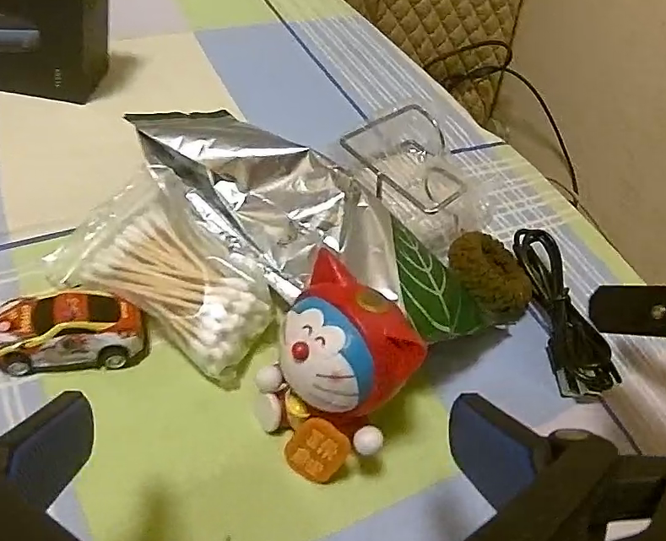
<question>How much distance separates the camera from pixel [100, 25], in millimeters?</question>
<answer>331</answer>
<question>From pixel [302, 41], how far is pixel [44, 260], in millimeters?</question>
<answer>267</answer>
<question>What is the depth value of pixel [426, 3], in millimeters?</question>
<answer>781</answer>
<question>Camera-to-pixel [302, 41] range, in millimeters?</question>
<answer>439</answer>
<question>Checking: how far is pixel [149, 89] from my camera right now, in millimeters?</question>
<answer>362</answer>
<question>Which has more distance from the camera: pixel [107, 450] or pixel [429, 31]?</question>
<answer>pixel [429, 31]</answer>
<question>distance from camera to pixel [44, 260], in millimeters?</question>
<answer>257</answer>
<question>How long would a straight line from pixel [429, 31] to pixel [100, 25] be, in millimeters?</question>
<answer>583</answer>
